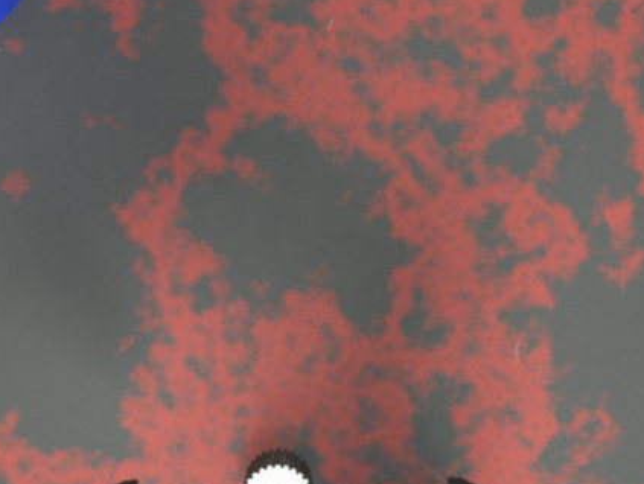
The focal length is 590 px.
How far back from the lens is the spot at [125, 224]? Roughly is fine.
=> 18 cm
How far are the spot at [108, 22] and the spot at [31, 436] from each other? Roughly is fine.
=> 13 cm
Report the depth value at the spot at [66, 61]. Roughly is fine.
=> 18 cm
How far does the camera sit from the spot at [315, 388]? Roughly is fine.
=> 19 cm
